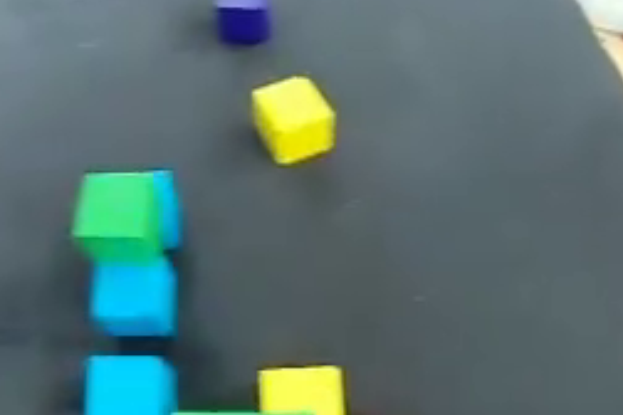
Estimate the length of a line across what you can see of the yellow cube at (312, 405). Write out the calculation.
Actual size ≈ 3.4 cm
Edges: (260, 405), (344, 405)
Size in the image = 344 − 260 = 84 px
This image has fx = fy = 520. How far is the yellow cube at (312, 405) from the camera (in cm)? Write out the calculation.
Depth = focal length × actual size ÷ size in the image = 520 × 3.4 ÷ 84 = 21.0 cm
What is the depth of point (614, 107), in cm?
29.2
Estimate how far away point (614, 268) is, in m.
0.245
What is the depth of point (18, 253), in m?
0.272
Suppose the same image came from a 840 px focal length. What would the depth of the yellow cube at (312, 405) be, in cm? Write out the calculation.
Depth = focal length × actual size ÷ size in the image = 840 × 3.4 ÷ 84 = 34.0 cm
